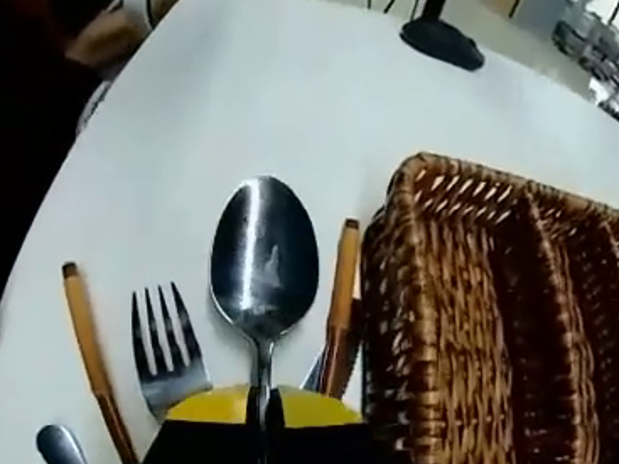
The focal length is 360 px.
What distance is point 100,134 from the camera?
7.59 inches

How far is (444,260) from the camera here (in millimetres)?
189

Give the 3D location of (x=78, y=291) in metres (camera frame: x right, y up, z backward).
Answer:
(-0.101, -0.027, -0.133)

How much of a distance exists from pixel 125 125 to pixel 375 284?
7.01 inches

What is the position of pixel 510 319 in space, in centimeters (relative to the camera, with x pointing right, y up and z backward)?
(11.1, -4.6, -16.9)

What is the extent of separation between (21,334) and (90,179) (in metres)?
0.10

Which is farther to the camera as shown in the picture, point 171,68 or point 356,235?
point 171,68

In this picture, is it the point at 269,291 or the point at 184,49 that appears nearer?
the point at 269,291

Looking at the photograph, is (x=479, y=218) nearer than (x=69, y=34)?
Yes

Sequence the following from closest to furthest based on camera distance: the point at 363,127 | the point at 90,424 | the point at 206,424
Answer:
1. the point at 206,424
2. the point at 90,424
3. the point at 363,127

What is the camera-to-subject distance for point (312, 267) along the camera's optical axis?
0.483ft

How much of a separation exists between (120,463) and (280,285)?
99mm

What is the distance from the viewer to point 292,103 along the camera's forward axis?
0.24 metres

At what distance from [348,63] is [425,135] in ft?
0.33

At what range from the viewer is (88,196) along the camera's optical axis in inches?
6.57

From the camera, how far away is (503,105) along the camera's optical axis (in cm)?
32.7

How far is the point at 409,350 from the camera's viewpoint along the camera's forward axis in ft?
0.38

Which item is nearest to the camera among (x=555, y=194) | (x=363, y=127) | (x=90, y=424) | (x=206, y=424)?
(x=206, y=424)

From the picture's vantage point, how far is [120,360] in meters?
0.13

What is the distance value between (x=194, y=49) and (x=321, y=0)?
206 mm

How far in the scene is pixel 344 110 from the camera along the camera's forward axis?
249mm

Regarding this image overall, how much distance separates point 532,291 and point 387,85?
204 mm

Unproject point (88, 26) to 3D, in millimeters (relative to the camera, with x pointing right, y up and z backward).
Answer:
(-437, 434, -543)
